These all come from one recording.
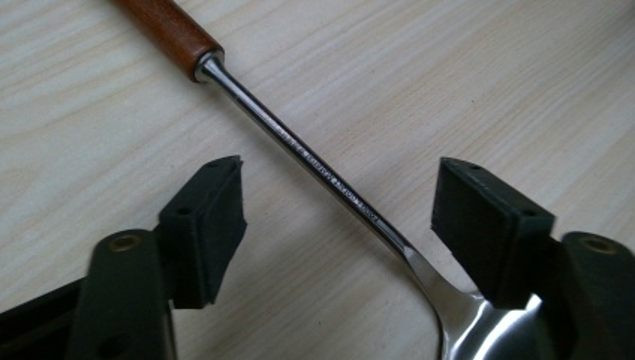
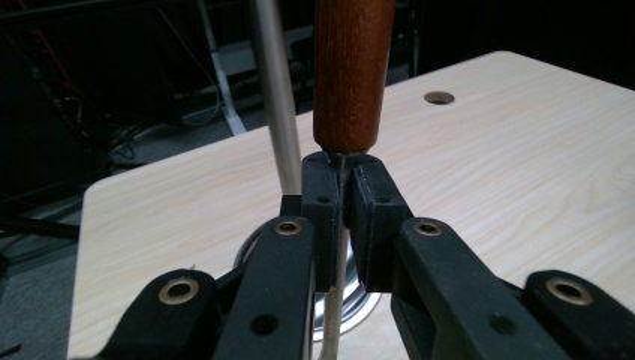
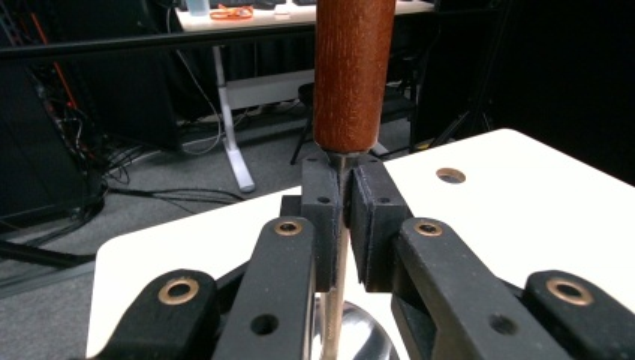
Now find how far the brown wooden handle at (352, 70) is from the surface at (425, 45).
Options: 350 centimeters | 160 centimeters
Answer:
160 centimeters
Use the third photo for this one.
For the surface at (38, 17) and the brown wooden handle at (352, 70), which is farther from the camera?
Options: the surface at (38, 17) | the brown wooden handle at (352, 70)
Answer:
the surface at (38, 17)
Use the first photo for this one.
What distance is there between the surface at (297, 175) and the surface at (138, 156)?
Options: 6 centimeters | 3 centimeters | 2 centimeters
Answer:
6 centimeters
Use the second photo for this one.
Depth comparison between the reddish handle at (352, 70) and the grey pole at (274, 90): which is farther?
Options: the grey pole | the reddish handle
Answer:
the grey pole
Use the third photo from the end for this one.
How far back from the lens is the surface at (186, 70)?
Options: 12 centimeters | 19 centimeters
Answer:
12 centimeters
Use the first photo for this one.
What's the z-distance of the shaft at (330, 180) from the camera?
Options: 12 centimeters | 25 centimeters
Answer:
12 centimeters
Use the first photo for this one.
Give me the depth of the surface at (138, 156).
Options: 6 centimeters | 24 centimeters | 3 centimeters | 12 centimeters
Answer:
12 centimeters
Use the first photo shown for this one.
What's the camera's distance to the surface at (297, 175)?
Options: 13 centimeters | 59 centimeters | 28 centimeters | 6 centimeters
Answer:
13 centimeters
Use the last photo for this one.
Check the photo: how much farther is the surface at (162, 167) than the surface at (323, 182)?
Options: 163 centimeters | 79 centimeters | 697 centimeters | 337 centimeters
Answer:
163 centimeters
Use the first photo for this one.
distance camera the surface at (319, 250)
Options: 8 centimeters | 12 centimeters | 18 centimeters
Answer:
12 centimeters
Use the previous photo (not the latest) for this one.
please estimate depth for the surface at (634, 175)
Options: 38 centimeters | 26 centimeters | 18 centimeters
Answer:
38 centimeters
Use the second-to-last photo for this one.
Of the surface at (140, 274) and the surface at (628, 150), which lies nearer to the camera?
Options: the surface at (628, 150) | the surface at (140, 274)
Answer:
the surface at (140, 274)
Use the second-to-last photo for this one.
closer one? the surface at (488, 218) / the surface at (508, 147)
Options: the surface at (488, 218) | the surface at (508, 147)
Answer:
the surface at (488, 218)
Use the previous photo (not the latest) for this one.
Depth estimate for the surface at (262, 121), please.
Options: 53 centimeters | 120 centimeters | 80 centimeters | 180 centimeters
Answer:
180 centimeters
